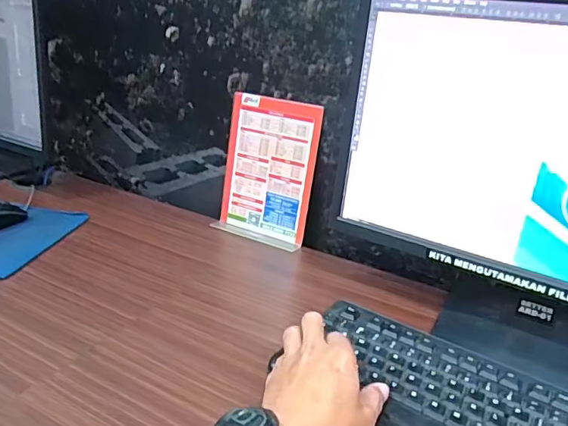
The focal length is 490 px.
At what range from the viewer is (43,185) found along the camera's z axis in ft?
3.005

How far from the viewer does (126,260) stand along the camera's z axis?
0.678 meters

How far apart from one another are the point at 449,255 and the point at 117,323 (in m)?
0.376

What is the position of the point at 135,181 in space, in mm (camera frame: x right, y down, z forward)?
(-283, -60, 934)

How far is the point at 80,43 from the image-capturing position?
912mm

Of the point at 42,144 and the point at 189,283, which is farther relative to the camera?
the point at 42,144

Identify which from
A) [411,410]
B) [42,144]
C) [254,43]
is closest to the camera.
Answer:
[411,410]

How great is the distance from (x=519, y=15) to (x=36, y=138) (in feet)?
2.380

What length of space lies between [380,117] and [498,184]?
0.490 ft

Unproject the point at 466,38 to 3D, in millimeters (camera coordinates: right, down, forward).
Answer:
(186, -178, 503)

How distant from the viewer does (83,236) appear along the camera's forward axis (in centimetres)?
71.8

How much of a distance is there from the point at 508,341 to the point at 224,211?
0.457 meters

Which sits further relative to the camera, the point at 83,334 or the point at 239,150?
the point at 239,150

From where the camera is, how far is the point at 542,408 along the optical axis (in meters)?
0.438

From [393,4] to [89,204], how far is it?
586mm

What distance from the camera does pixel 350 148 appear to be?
59.2 cm

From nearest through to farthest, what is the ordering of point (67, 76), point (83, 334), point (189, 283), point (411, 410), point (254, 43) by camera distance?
point (411, 410), point (83, 334), point (189, 283), point (254, 43), point (67, 76)

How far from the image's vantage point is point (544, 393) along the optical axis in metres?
0.455

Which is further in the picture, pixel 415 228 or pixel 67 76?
pixel 67 76

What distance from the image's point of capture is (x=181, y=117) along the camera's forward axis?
84.4 cm

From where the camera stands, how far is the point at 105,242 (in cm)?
71.5

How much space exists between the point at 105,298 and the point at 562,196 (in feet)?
1.668

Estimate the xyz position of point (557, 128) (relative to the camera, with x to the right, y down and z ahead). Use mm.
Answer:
(262, -81, 475)
